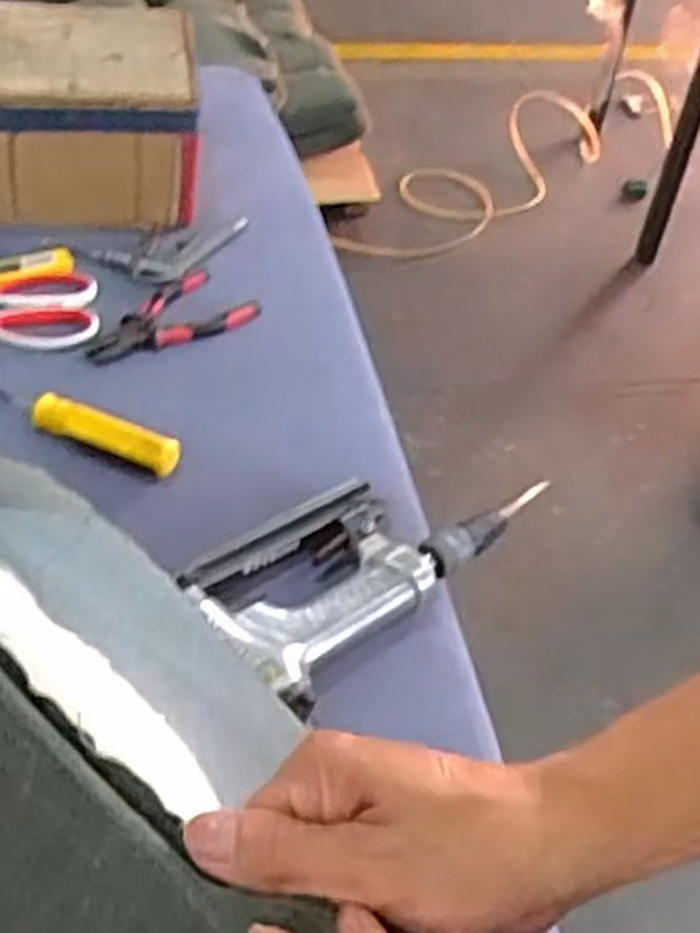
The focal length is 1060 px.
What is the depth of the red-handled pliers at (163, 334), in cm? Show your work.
Opposite edges: (85, 354), (258, 303)
Physical size across the view ≈ 15.0 cm
Apparent size = √((258 − 85)² + (354 − 303)²) = 180 px
Distance from the camera = focal length × physical size / apparent size = 1060 × 15.0 / 180 = 88.3 cm
